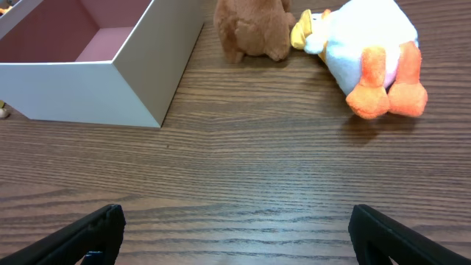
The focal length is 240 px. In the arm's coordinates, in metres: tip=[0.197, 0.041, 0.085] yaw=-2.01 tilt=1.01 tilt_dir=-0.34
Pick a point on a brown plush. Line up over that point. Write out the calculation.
Brown plush: pixel (253, 26)
Spot straight below the gripper: (254, 250)
Offset right in the image: about 0.012 m
Offset up in the image: about 0.201 m
Image right, in the arm's axes = (cos(yaw), sin(yaw)) = (cos(-2.01), sin(-2.01)) = (-0.425, -0.905)
Image up, in the arm's axes = (-sin(yaw), cos(yaw)) = (0.905, -0.425)
Move = offset right * image right + offset up * image up = 0.012 * (-0.425, -0.905) + 0.201 * (0.905, -0.425) = (0.177, -0.096) m
New position = tip + move = (0.197, 0.041) + (0.177, -0.096) = (0.374, -0.055) m
Length of the move = sqrt(0.177^2 + (-0.096)^2) = 0.201 m
Lined up before the move (within 0.02 m)? 0.201 >= 0.02, so no
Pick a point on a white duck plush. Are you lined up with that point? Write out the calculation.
White duck plush: pixel (368, 44)
Spot straight below the gripper: (254, 250)
Offset right in the image: about 0.101 m
Offset up in the image: about 0.137 m
Image right, in the arm's axes = (cos(yaw), sin(yaw)) = (cos(-2.01), sin(-2.01)) = (-0.425, -0.905)
Image up, in the arm's axes = (-sin(yaw), cos(yaw)) = (0.905, -0.425)
Move = offset right * image right + offset up * image up = 0.101 * (-0.425, -0.905) + 0.137 * (0.905, -0.425) = (0.081, -0.150) m
New position = tip + move = (0.197, 0.041) + (0.081, -0.150) = (0.278, -0.109) m
Length of the move = sqrt(0.081^2 + (-0.150)^2) = 0.170 m
Lined up (within 0.02 m)? 0.170 >= 0.02, so no
